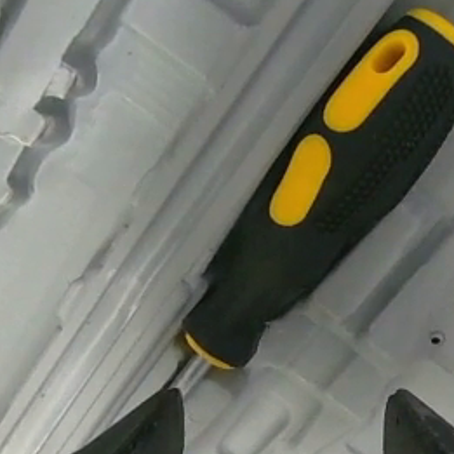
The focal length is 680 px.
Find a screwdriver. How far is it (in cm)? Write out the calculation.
Position in the image: (369, 138)
Edges: (267, 172), (358, 242)
Apparent size = √((358 - 267)² + (242 - 172)²) = 115 px
Physical size ≈ 2.4 cm
Distance = focal length · physical size / apparent size = 680 · 2.4 / 115 = 14.2 cm
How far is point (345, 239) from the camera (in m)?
0.141
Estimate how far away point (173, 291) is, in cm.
15.0
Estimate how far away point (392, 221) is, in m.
0.148
